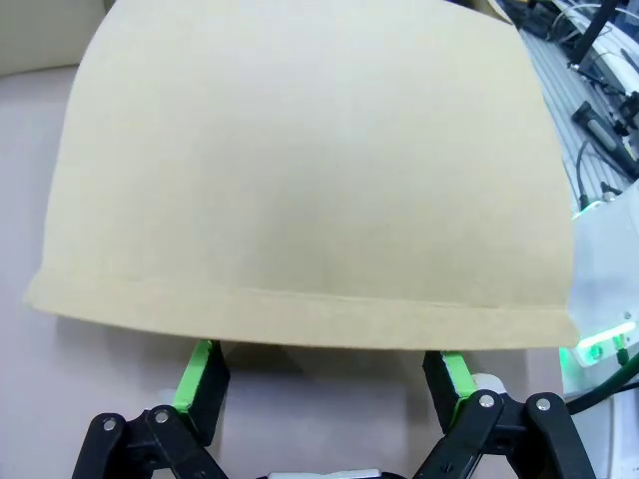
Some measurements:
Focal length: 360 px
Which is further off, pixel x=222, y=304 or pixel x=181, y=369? Pixel x=181, y=369
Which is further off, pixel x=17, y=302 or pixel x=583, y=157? Pixel x=583, y=157
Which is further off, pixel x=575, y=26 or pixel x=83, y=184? Pixel x=575, y=26
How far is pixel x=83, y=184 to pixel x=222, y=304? Roughly 7.8 cm
